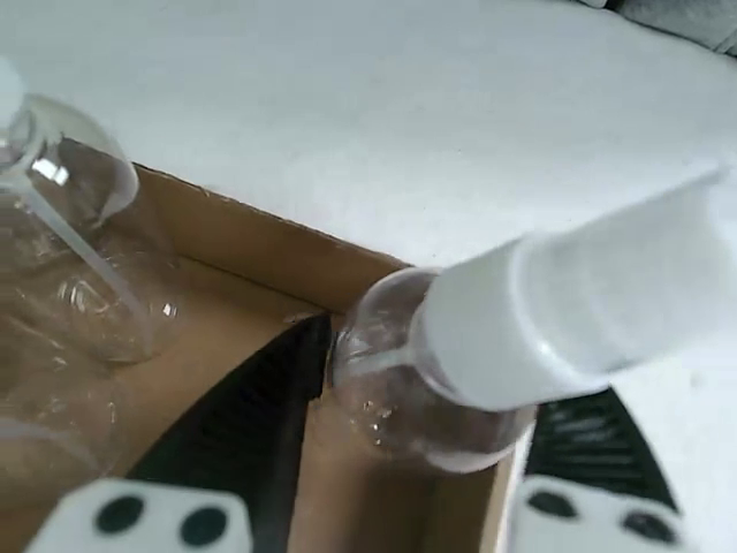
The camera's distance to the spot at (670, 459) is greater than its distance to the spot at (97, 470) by 3.1cm.
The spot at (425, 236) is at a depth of 21.4cm.
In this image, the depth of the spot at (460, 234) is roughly 21.7cm.
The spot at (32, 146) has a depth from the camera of 9.5cm.
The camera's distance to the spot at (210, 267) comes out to 19.5cm.
